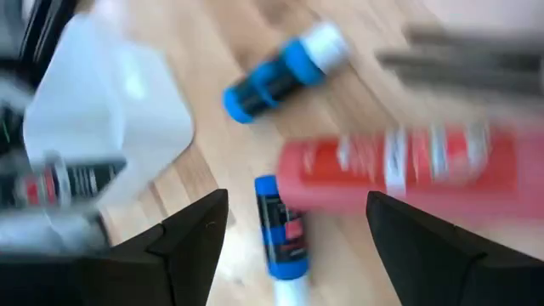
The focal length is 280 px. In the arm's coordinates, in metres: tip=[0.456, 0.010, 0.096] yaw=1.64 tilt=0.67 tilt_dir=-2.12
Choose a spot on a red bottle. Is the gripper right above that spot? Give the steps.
Red bottle: at (399, 170)
Where the gripper would land: (342, 189)
Offset right in the image ~ 0.029 m
Offset up in the image ~ 0.011 m
Image right, in the arm's axes = (cos(yaw), sin(yaw)) = (cos(1.64), sin(1.64)) = (-0.069, 0.998)
Image up, in the arm's axes = (-sin(yaw), cos(yaw)) = (-0.998, -0.069)
Move = offset right * image right + offset up * image up = 0.029 * (-0.069, 0.998) + 0.011 * (-0.998, -0.069) = (-0.013, 0.028) m
New position = tip + move = (0.456, 0.010) + (-0.013, 0.028) = (0.443, 0.038) m
Length of the move = sqrt((-0.013)**2 + 0.028**2) = 0.031 m
Lined up (within 0.02 m)? 0.031 >= 0.02, so no
